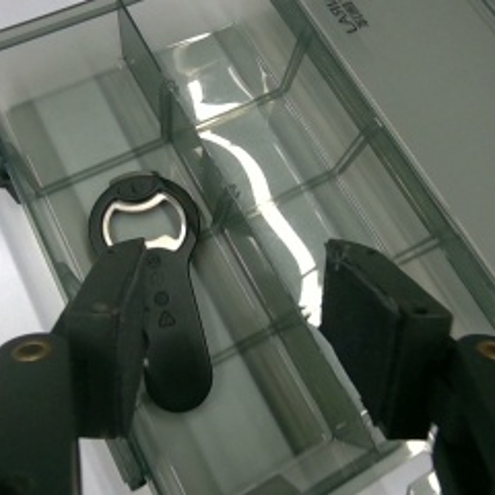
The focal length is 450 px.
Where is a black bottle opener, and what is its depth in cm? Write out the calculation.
Position in the image: (178, 372)
Edge pixels: (140, 173), (159, 405)
Span in pixels = √((159 - 140)² + (405 - 173)²) = 233 px
Real span ≈ 9.5 cm
Depth = focal length · real span / span in pixels = 450 · 9.5 / 233 = 18.3 cm
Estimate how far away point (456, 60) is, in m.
0.231
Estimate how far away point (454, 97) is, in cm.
22.4
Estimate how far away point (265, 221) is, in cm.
19.9
